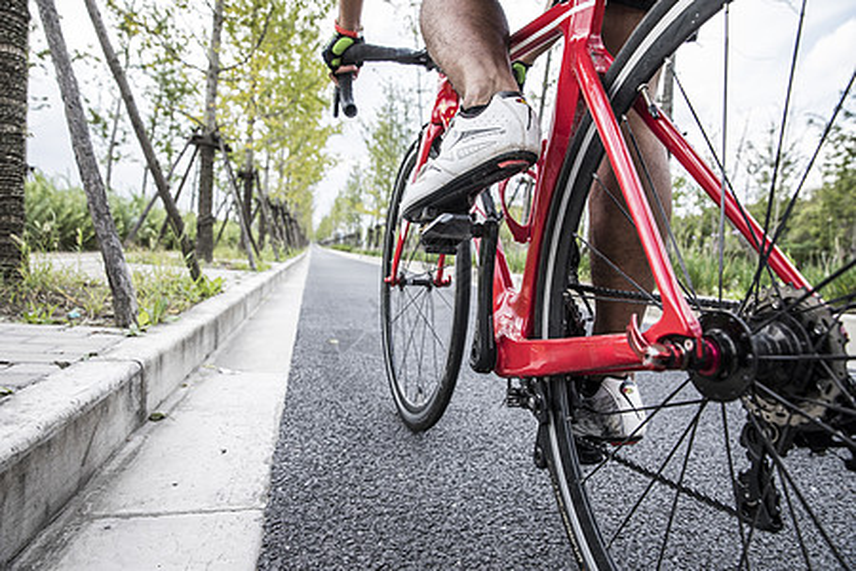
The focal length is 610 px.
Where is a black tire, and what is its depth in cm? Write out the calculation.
Pixel: (423, 316)
Opposite edges: (415, 145), (427, 427)
Size in the image = sqrt((427 - 415)^2 + (427 - 145)^2) = 282 px
Actual size: about 71.8 cm
Distance = focal length * actual size / size in the image = 610 * 71.8 / 282 = 155.3 cm
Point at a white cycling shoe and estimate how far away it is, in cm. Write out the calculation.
Pixel: (474, 157)
Opposite edges: (402, 216), (531, 109)
Size in the image = sqrt((531 - 402)^2 + (216 - 109)^2) = 168 px
Actual size: about 23.9 cm
Distance = focal length * actual size / size in the image = 610 * 23.9 / 168 = 86.8 cm
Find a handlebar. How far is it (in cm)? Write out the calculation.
Pixel: (371, 56)
Opposite edges: (333, 94), (425, 50)
Size in the image = sqrt((425 - 333)^2 + (94 - 50)^2) = 102 px
Actual size: about 20.1 cm
Distance = focal length * actual size / size in the image = 610 * 20.1 / 102 = 120.2 cm
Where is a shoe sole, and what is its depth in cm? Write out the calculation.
Pixel: (472, 183)
Opposite edges: (404, 217), (533, 153)
Size in the image = sqrt((533 - 404)^2 + (217 - 153)^2) = 144 px
Actual size: about 21.4 cm
Distance = focal length * actual size / size in the image = 610 * 21.4 / 144 = 90.7 cm
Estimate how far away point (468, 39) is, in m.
0.906
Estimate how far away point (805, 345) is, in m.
0.584
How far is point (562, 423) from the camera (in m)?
0.819
